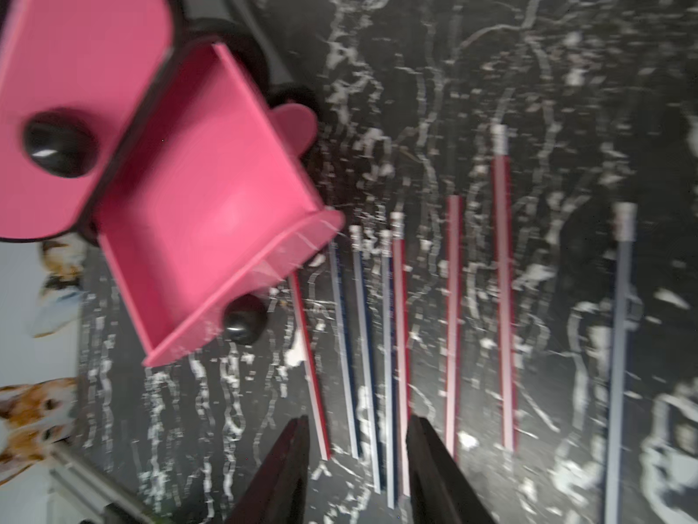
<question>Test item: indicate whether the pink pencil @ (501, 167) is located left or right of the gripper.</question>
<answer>Confirmed: right.</answer>
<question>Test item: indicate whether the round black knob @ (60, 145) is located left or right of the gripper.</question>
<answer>Confirmed: left.</answer>
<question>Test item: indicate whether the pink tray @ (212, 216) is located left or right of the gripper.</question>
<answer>Confirmed: left.</answer>
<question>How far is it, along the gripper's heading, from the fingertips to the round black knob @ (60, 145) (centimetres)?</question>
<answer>That'd be 9.3 centimetres.</answer>
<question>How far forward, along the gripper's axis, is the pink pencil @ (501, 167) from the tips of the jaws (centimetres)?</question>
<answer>13.4 centimetres ahead.</answer>
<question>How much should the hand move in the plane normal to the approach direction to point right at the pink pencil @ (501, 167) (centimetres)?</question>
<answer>Move the gripper 9.0 centimetres right and 5.6 centimetres up.</answer>
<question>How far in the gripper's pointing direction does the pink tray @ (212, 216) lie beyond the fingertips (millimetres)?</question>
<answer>152 millimetres in the pointing direction.</answer>
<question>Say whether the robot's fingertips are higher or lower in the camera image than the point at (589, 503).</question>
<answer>In the camera image, the robot's fingertips appear higher than the point at (589, 503).</answer>
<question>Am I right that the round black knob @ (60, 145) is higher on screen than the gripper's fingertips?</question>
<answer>Yes.</answer>
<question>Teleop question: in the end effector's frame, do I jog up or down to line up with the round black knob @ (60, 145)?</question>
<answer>Shift up.</answer>
